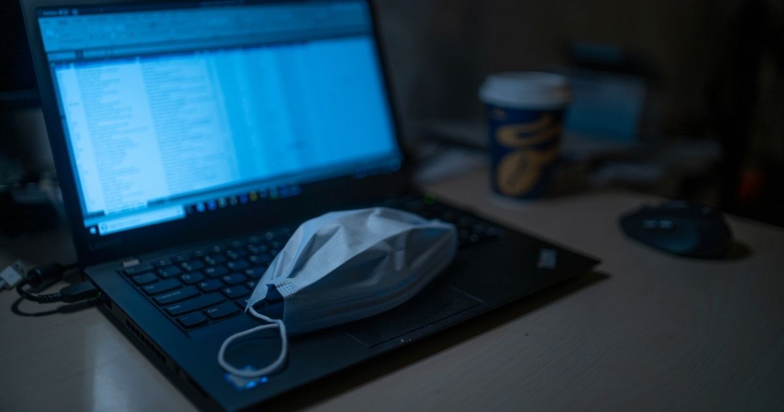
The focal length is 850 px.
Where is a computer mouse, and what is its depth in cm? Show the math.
Pixel: (681, 229)
Endpoints: (620, 218), (732, 239)
Size in pixels = √((732 - 620)² + (239 - 218)²) = 114 px
Actual size ≈ 9.6 cm
Depth = focal length · actual size / size in pixels = 850 · 9.6 / 114 = 71.6 cm
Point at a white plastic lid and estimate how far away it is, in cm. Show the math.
Pixel: (525, 89)
Endpoints: (479, 89), (568, 90)
Size in pixels = √((568 - 479)² + (90 - 89)²) = 89 px
Actual size ≈ 8.6 cm
Depth = focal length · actual size / size in pixels = 850 · 8.6 / 89 = 82.1 cm
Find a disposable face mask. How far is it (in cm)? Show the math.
Pixel: (345, 273)
Endpoints: (218, 353), (448, 223)
Size in pixels = √((448 - 218)² + (353 - 223)²) = 264 px
Actual size ≈ 18.3 cm
Depth = focal length · actual size / size in pixels = 850 · 18.3 / 264 = 58.9 cm
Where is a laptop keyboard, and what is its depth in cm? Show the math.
Pixel: (245, 265)
Endpoints: (138, 290), (496, 227)
Size in pixels = √((496 - 138)² + (290 - 227)²) = 364 px
Actual size ≈ 26.7 cm
Depth = focal length · actual size / size in pixels = 850 · 26.7 / 364 = 62.3 cm
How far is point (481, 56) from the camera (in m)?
1.122
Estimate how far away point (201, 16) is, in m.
0.708
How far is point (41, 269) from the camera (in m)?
0.643
